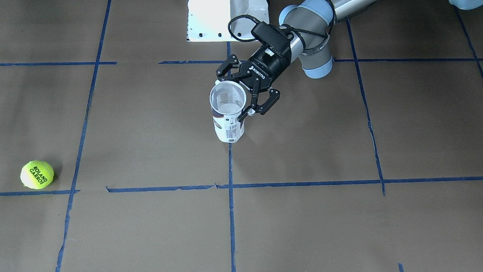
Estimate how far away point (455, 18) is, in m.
1.12
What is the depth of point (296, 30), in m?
0.69
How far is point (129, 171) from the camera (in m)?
0.84
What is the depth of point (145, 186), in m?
0.82
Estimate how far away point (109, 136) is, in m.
0.88
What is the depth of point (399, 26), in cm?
108.4
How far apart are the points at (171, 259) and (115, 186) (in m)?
0.24
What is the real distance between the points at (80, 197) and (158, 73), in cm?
41.0
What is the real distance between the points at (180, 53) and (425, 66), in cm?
77.4
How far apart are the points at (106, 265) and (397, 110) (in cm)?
88.3
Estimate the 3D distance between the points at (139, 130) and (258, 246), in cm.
44.5
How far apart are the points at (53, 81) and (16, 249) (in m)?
0.47
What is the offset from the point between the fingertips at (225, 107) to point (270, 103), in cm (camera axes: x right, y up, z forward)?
9.8, 0.8, -0.8
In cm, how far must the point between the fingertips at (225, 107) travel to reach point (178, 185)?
26.1
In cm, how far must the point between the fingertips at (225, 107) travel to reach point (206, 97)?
26.3
